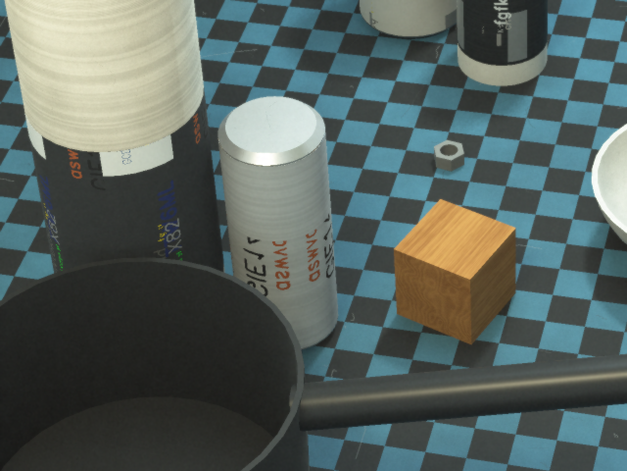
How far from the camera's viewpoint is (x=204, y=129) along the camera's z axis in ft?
3.636

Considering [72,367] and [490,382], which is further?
[72,367]

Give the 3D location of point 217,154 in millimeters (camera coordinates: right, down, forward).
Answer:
(-56, -47, 1312)

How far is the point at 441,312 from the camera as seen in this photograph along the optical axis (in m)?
1.180

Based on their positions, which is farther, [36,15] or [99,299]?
[99,299]

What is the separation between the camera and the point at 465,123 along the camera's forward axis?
1.320 meters

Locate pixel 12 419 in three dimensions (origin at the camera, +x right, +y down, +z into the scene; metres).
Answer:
(-0.150, 0.091, 1.125)

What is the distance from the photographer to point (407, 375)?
1.023 meters

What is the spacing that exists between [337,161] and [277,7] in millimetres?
158

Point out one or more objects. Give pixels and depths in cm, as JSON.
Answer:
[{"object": "can", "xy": [281, 210], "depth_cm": 111.7}, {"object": "cube", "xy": [456, 271], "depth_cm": 115.7}]

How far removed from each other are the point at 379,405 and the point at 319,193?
5.77 inches

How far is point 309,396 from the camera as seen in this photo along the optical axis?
102.8cm

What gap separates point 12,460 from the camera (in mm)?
1134

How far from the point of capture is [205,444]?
113.4 cm

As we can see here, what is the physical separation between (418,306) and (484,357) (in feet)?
0.146

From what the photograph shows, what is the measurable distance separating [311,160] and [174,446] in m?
0.160

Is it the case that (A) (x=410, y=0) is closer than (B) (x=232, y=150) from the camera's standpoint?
No

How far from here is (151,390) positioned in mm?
1158
